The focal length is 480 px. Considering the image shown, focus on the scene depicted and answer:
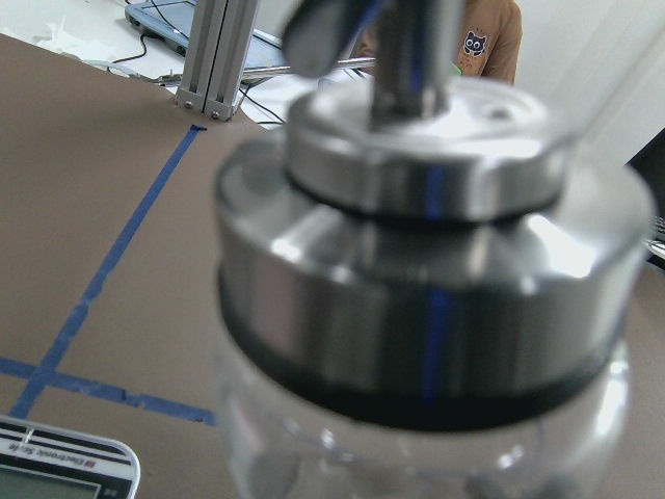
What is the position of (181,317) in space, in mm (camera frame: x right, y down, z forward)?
(-113, 51, 355)

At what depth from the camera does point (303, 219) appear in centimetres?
29.5

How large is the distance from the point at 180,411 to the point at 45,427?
77 mm

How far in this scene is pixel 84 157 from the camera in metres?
0.447

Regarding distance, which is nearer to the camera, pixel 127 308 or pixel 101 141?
pixel 127 308

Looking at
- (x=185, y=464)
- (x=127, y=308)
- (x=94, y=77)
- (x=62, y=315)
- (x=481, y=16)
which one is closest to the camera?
(x=185, y=464)

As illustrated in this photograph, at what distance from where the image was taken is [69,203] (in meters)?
0.399

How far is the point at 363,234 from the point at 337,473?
0.128 m

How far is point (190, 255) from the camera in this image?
15.94 inches

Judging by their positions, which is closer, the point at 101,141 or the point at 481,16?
the point at 101,141

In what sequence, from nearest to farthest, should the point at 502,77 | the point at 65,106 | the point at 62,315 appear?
the point at 62,315, the point at 65,106, the point at 502,77

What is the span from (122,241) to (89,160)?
4.36 inches

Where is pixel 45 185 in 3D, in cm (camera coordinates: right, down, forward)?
(-24.3, -5.2, 40.3)

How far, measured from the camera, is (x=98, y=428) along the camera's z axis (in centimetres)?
27.7

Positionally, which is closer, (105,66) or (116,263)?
(116,263)

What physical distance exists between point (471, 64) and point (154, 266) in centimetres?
131.8

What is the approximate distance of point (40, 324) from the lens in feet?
1.020

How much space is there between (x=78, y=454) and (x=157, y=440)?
0.049 metres

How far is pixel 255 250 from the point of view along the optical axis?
28.1 centimetres

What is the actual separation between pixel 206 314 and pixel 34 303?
11.3 centimetres

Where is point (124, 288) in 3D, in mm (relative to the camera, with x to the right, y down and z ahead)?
(-155, 30, 356)

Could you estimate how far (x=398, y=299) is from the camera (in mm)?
250

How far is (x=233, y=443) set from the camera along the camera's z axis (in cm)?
28.7
